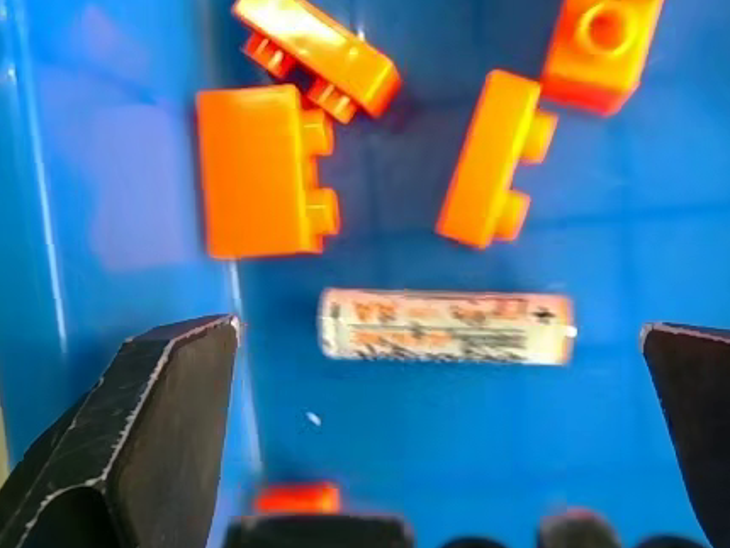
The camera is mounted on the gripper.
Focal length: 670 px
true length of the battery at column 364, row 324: 4.8 centimetres
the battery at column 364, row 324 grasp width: 1.3 centimetres
